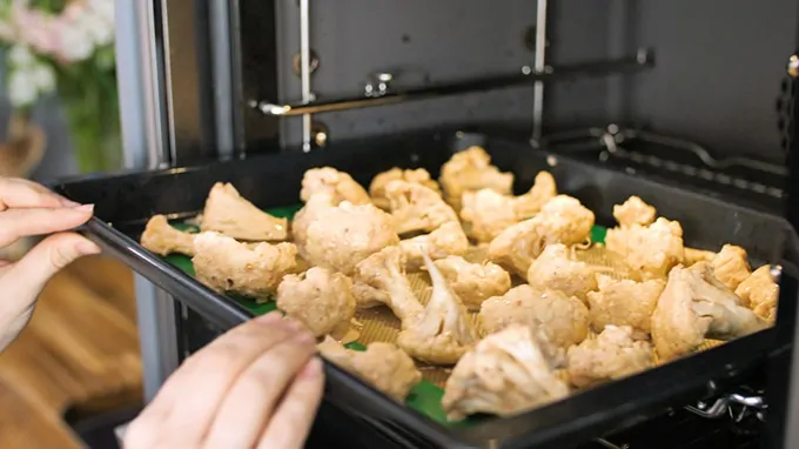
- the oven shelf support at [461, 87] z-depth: 1.17m
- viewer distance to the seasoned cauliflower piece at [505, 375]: 0.76m
